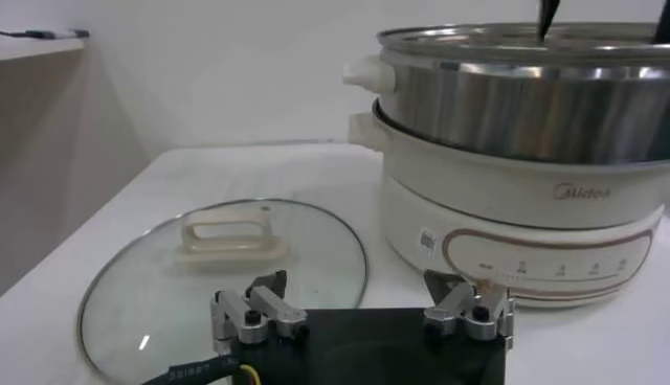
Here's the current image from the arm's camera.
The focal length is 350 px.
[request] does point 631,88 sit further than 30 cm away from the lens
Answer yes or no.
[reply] no
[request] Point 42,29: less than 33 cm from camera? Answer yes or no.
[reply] no
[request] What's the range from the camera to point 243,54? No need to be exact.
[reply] 61 cm
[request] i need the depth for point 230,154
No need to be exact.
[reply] 66 cm
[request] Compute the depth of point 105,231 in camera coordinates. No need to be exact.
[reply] 45 cm
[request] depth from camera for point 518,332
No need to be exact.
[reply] 29 cm
